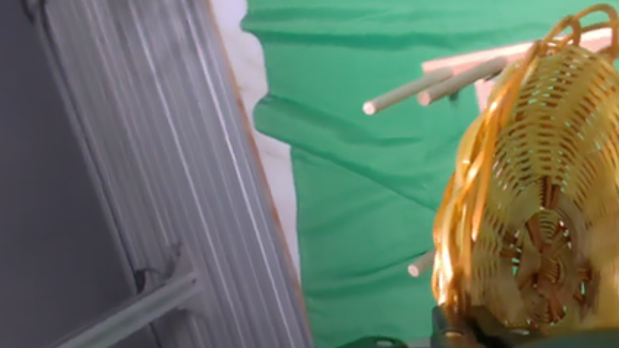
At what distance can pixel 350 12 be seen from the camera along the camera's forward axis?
52.9cm

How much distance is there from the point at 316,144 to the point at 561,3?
0.251 meters

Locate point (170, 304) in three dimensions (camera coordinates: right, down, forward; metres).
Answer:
(-0.165, 0.156, 0.805)

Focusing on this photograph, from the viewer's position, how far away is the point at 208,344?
2.833 ft

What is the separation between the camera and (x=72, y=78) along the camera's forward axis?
871 mm

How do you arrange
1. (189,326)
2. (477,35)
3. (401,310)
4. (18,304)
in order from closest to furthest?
(477,35), (401,310), (189,326), (18,304)

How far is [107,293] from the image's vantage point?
3.622 ft

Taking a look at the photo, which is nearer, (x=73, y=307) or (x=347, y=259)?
(x=347, y=259)

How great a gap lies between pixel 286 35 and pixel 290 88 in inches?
1.87

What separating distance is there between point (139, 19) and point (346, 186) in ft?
1.027

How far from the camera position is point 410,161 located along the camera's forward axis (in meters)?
0.534

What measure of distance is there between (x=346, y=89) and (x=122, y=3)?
32.3 cm

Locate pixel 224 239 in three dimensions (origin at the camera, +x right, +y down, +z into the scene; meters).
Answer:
(-0.096, 0.074, 0.760)

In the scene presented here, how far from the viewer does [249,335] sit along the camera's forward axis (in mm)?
793

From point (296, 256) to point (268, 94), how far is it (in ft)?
0.570

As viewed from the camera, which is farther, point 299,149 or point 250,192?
point 250,192

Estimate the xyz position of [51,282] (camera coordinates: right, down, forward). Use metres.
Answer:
(-0.401, 0.170, 1.067)

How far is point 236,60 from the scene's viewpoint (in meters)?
0.648

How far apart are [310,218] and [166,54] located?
24.4cm

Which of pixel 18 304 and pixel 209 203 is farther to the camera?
pixel 18 304

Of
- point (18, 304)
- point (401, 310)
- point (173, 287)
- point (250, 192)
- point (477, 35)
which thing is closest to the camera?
point (477, 35)

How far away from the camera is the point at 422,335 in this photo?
23.11 inches

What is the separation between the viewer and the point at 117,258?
95.0 cm
